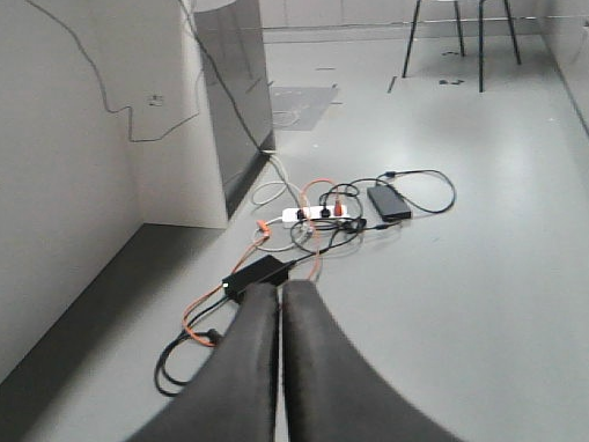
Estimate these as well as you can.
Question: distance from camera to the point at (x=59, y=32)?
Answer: 1.46 m

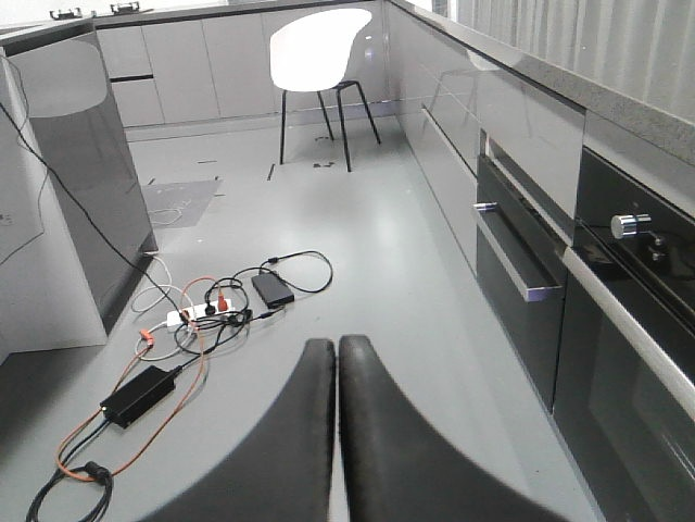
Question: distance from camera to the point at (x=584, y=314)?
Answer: 0.91 m

